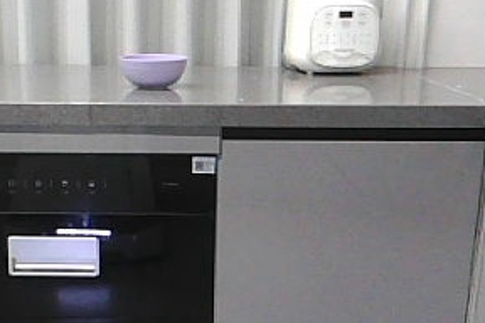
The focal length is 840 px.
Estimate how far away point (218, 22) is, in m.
1.989
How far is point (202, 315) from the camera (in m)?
1.501
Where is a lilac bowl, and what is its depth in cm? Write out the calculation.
Position in the image: (152, 71)
Opposite edges: (122, 71), (182, 71)
Size in pixels = 182 - 122 = 60 px
Real size ~ 11.9 cm
Depth = focal length * real size / size in pixels = 840 * 11.9 / 60 = 166.6 cm
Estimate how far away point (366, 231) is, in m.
1.457
